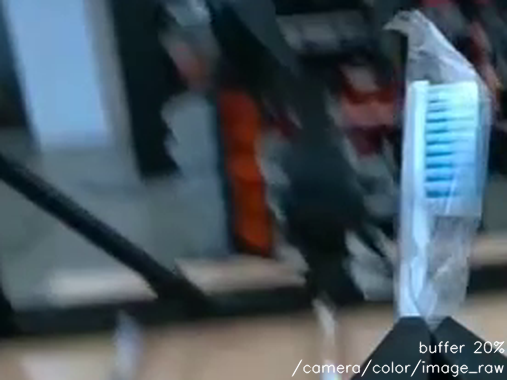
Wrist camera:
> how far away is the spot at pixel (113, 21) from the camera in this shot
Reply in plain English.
In camera coordinates, the spot at pixel (113, 21) has a depth of 4.7 m.
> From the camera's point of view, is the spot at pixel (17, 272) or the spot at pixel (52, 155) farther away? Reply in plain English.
Of the spot at pixel (52, 155) and the spot at pixel (17, 272), the camera is farther from the spot at pixel (52, 155).
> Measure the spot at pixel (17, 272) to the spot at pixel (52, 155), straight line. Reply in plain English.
The spot at pixel (52, 155) lies at a distance from the spot at pixel (17, 272) of about 1.8 m.
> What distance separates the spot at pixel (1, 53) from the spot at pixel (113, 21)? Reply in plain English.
The vector from the spot at pixel (1, 53) to the spot at pixel (113, 21) has a length of 0.9 m.
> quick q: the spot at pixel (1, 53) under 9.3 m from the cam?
yes
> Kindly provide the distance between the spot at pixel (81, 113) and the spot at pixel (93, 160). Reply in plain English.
As the crow flies, the spot at pixel (81, 113) to the spot at pixel (93, 160) is 0.4 m.
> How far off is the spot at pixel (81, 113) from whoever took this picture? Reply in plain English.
The spot at pixel (81, 113) is at a depth of 5.0 m.
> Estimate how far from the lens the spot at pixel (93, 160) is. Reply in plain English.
The camera depth at the spot at pixel (93, 160) is 5.0 m.
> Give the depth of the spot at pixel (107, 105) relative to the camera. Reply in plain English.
Along the camera's viewing axis, the spot at pixel (107, 105) is 4.9 m out.
